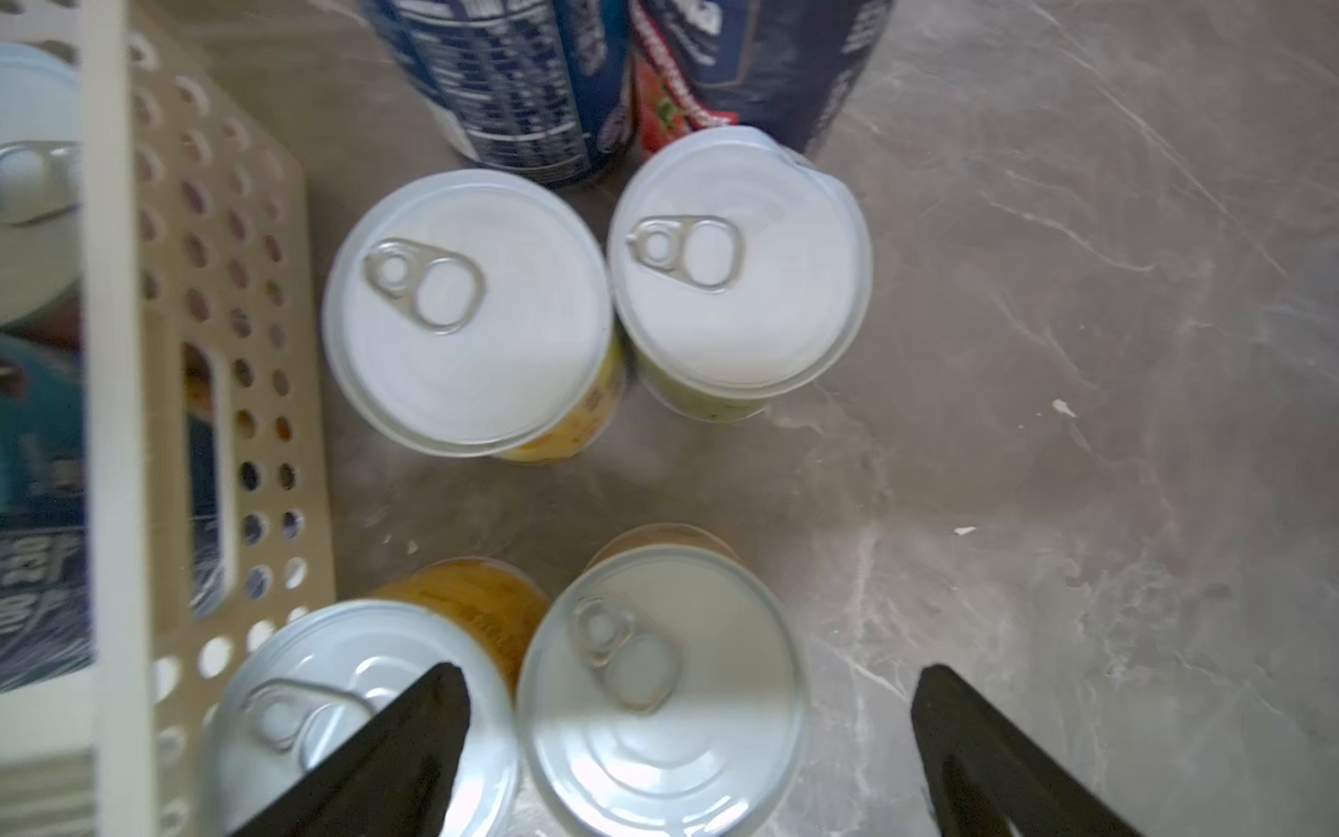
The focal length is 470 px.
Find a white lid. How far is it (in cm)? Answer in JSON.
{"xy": [467, 393], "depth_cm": 12.8}
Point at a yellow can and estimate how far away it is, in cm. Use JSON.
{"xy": [476, 591], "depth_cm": 14.5}
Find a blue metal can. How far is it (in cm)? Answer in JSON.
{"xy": [518, 68], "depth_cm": 13.7}
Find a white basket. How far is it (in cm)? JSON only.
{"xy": [178, 152], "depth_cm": 12.3}
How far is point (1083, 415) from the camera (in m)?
0.206
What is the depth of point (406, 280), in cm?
13.0
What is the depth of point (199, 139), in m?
0.131
